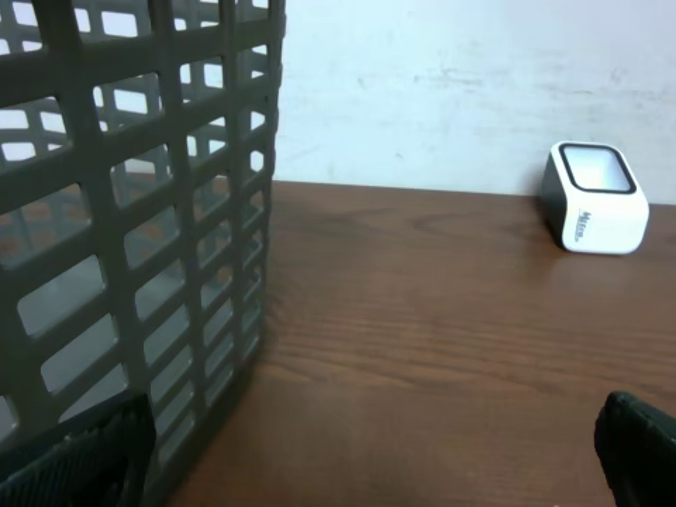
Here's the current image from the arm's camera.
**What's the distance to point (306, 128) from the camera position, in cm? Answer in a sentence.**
Point (306, 128) appears at a camera distance of 59.1 centimetres.

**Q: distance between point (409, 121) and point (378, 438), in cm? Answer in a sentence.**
Measured in 3D, the distance from point (409, 121) to point (378, 438) is 41.3 centimetres.

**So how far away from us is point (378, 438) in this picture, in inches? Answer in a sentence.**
The distance from the camera to point (378, 438) is 10.8 inches.

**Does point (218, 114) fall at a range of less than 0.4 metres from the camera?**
yes

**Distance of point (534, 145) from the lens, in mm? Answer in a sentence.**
Point (534, 145) has a depth from the camera of 571 millimetres.

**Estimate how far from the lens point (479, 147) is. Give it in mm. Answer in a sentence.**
The camera sees point (479, 147) at a depth of 580 millimetres.

